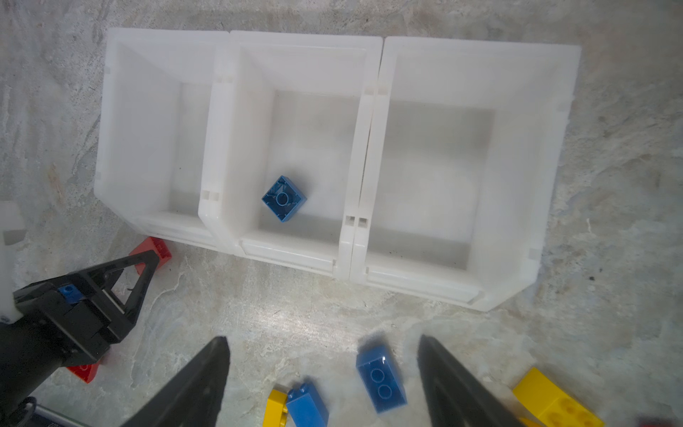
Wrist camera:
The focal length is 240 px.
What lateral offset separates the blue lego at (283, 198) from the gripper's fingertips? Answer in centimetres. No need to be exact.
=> 4 cm to the left
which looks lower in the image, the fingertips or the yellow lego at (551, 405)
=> The yellow lego at (551, 405)
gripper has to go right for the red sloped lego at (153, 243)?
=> No
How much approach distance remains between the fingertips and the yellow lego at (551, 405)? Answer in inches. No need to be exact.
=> 2 in
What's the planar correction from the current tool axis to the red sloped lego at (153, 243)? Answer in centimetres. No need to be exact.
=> 20 cm to the left, then 7 cm down
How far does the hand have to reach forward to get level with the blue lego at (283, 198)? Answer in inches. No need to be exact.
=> 6 in
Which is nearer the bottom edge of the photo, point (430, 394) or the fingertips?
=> Point (430, 394)
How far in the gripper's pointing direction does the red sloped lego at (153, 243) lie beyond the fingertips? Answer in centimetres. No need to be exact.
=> 18 cm
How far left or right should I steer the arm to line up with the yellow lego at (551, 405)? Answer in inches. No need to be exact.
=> 8 in to the right
